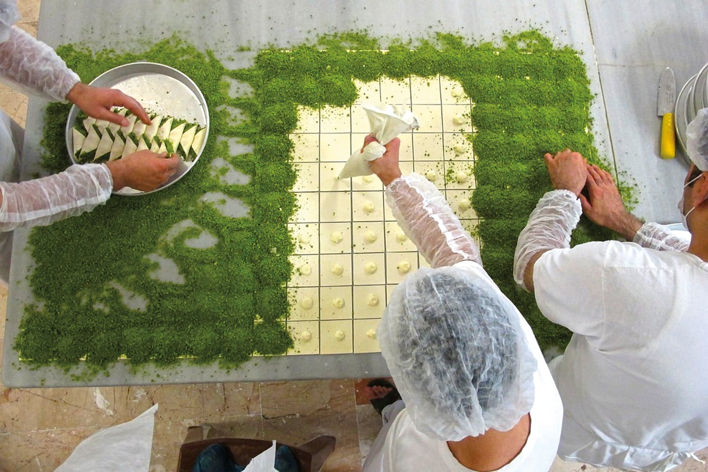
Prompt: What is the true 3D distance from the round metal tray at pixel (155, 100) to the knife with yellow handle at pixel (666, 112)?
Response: It's about 138.7 cm.

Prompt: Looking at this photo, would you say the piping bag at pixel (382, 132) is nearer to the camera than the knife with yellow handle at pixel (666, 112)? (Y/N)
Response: Y

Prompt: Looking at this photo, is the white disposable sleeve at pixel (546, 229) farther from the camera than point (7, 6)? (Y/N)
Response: Y

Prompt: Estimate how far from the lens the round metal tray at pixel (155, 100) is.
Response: Close to 141.0 cm.

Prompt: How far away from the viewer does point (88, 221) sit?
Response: Approximately 134.1 cm.

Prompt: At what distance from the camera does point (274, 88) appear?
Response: Somewhere near 143.9 cm.

